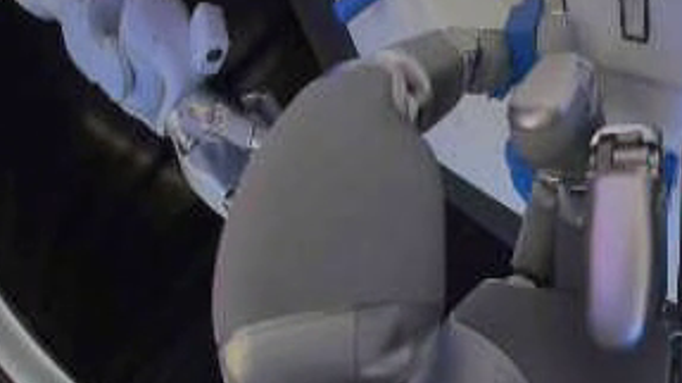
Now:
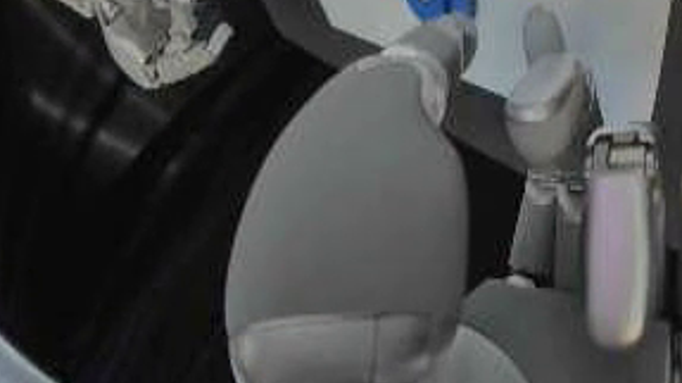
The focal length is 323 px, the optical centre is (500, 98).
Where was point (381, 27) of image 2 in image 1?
[473, 174]
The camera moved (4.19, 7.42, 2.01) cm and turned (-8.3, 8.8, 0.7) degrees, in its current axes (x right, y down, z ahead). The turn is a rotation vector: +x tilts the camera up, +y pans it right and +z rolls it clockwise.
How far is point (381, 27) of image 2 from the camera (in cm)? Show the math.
In image 1: (473, 174)
Lens distortion: too large to triangulate
Depth ≈ 31.5 cm
